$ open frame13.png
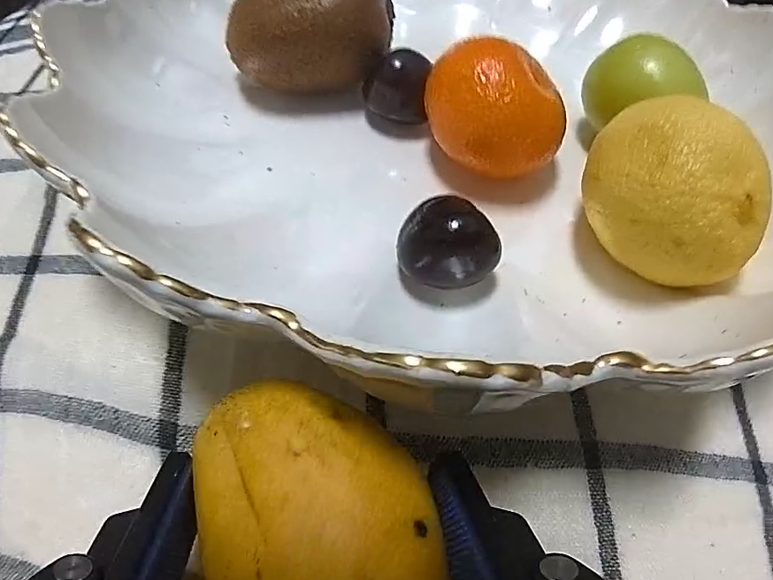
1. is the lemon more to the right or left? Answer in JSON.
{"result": "right"}
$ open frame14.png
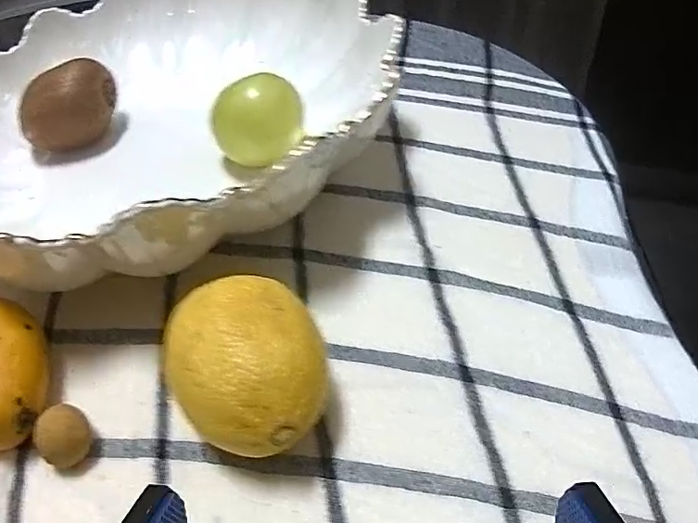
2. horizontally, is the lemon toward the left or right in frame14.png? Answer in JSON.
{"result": "left"}
